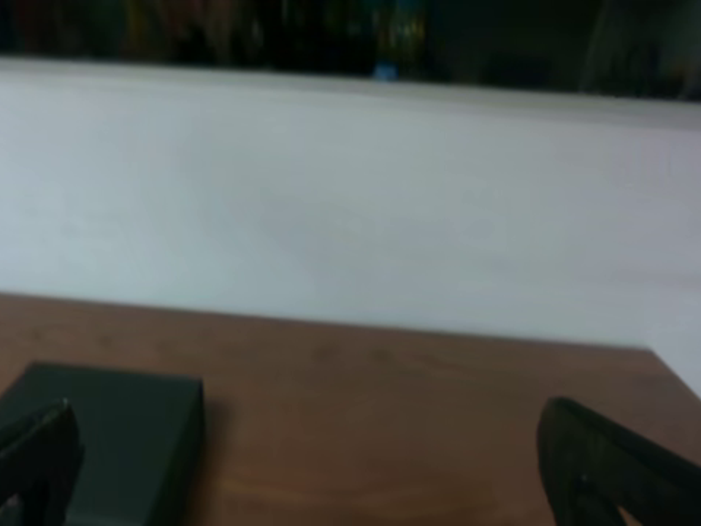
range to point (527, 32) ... 85.0 cm
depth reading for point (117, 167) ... 70.8 cm
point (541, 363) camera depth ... 77.0 cm
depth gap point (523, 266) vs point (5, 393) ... 31.3 cm
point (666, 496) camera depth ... 6.6 cm
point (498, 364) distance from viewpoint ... 75.3 cm
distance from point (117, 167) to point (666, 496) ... 78.1 cm
